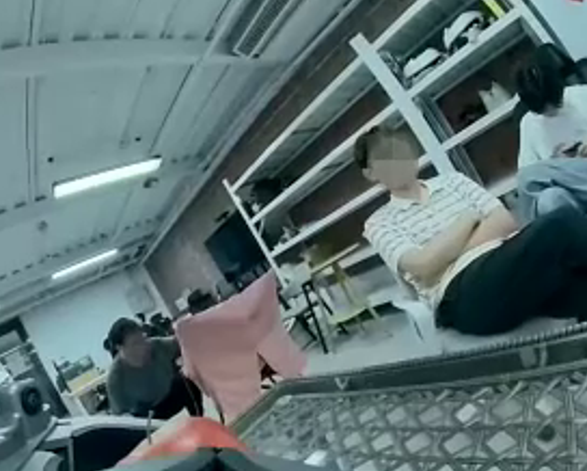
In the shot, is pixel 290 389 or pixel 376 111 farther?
pixel 376 111

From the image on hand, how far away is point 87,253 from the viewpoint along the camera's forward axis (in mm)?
4315

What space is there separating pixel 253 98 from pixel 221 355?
10.573 feet

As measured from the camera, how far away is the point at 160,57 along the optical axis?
7.587 feet

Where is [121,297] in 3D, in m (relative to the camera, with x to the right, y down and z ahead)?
(-2.663, 0.926, 4.539)

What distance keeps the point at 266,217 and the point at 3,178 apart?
278.5 cm

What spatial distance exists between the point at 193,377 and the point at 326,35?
323.1 centimetres

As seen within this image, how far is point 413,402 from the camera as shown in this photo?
1.164ft

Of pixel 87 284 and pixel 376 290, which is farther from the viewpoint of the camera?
pixel 87 284

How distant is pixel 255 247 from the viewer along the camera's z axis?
430.3 centimetres

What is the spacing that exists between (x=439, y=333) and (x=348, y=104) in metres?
2.675

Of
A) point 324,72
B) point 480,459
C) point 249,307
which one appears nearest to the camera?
point 480,459

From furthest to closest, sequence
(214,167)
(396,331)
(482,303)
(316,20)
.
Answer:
(214,167) > (316,20) > (396,331) > (482,303)

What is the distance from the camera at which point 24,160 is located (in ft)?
7.939

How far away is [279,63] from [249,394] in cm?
321.7

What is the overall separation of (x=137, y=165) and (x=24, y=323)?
2.963 m

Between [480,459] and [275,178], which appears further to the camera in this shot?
[275,178]

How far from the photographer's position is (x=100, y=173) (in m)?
2.857

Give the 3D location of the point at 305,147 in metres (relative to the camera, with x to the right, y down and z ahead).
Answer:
(0.147, -0.979, 3.711)

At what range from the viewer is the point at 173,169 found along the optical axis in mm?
4336

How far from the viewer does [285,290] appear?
3.357 m

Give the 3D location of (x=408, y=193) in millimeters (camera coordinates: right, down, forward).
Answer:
(436, -162, 1255)

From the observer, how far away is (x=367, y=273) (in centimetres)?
367.8
